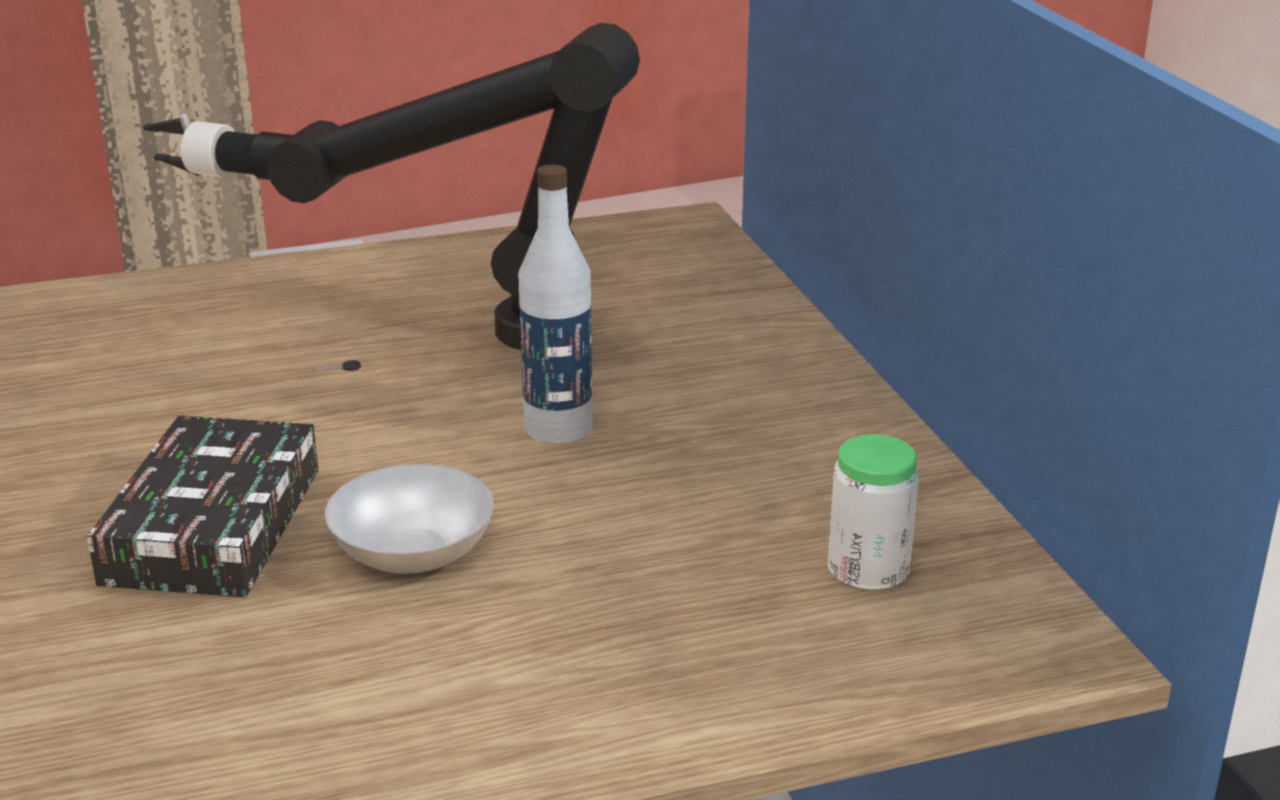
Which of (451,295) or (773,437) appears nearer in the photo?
(773,437)

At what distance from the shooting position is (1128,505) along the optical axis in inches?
61.73

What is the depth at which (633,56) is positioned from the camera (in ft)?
6.15

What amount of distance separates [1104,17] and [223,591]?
4394 millimetres

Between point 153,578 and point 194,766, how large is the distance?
26.3 cm

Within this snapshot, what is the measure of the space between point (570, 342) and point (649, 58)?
3.09 m

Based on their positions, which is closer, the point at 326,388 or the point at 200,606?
the point at 200,606

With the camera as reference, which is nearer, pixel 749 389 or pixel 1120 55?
pixel 1120 55

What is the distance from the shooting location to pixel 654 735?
1398 millimetres

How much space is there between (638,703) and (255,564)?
0.41m

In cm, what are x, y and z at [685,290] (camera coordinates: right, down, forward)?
(5.9, -14.2, 216.8)

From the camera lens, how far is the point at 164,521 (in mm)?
1578

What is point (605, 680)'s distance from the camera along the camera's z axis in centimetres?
146.2

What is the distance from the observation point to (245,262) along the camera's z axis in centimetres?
224.4

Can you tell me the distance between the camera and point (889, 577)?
1570mm

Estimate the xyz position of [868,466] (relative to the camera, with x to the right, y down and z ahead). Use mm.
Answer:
(208, 61, 1525)

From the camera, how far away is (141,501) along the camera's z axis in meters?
1.61
